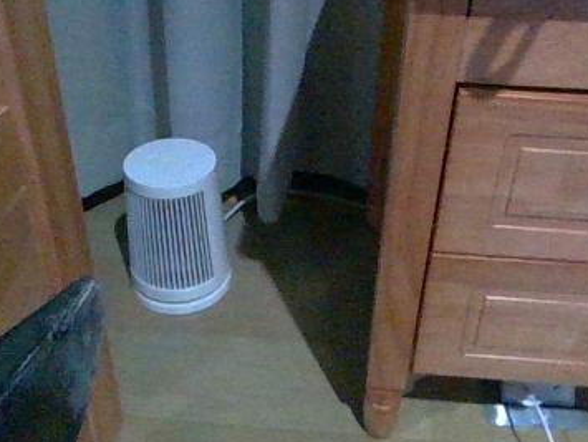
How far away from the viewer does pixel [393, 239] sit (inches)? Roughly 20.5 in from the viewpoint.
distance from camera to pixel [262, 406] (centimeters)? About 72.7 cm from the camera.
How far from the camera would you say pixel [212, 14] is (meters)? I'd say 0.753 m.
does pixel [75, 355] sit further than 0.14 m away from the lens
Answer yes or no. No
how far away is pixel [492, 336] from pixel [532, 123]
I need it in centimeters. Looks like 20.7 cm.
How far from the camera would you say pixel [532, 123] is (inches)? Approximately 17.6 in.
